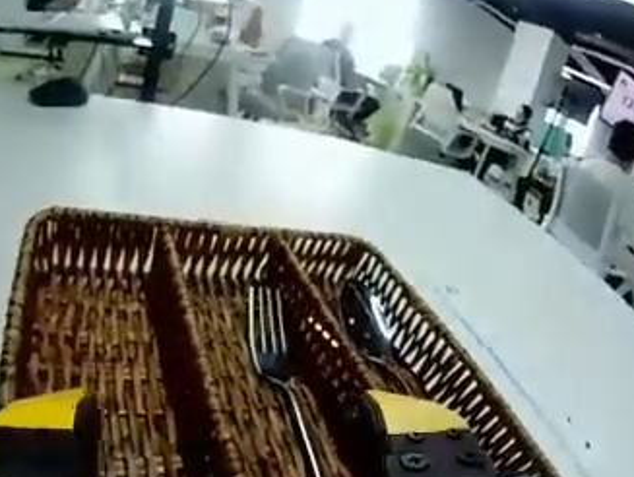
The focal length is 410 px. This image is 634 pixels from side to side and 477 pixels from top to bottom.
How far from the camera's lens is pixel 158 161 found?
448mm

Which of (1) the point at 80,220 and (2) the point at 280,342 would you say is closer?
(1) the point at 80,220

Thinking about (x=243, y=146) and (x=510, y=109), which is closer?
(x=243, y=146)

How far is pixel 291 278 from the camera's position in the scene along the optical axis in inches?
10.87

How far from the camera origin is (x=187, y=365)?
18.8 centimetres

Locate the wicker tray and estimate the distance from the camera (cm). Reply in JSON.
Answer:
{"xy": [63, 371], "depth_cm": 17.7}

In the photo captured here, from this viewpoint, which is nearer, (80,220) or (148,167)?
(80,220)

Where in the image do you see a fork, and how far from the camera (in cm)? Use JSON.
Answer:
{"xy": [299, 410], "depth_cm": 22.1}

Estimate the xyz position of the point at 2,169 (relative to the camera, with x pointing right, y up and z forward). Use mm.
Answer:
(-298, 66, 307)

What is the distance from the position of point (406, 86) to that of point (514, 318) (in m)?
3.609

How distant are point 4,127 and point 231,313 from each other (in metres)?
0.383

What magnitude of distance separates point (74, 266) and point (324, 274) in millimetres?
193

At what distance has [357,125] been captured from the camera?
3989 mm

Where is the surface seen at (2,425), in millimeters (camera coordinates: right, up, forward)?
(-73, -48, 70)

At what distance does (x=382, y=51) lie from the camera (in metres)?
4.432

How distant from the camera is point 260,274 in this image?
304mm

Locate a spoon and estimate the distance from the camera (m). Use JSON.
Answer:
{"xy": [371, 322], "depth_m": 0.287}

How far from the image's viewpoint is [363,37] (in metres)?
4.263

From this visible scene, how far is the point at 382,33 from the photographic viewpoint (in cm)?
434.1

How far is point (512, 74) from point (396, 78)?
2.199 metres
